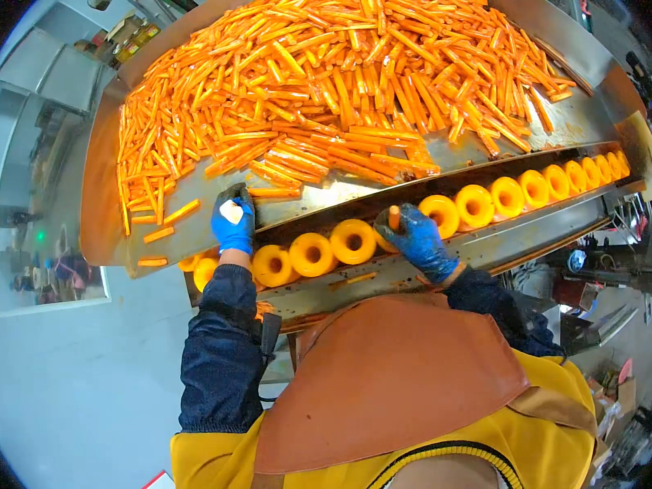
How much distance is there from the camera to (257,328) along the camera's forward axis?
341mm

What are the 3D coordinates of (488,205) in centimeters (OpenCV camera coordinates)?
(32.5, -8.0, 42.4)

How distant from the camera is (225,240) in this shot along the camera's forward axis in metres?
0.423

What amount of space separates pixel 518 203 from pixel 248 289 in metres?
0.550

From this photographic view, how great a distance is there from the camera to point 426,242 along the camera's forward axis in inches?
15.18

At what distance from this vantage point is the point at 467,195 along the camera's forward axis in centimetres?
42.8

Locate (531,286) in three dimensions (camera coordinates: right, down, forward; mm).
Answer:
(1113, 222, 1007)

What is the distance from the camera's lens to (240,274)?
380 mm

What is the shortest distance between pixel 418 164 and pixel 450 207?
0.106 m

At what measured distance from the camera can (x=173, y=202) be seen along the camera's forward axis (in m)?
0.549

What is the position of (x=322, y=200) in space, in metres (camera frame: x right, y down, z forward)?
(-0.006, -0.082, 0.461)

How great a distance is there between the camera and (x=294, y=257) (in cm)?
49.5

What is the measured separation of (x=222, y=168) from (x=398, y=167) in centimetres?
36.5

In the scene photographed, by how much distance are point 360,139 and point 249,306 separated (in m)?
0.333

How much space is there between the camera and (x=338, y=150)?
1.385 feet

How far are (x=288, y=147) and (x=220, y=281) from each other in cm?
27.5

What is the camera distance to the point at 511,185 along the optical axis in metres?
0.408

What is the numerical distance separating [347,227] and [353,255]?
5.4 cm
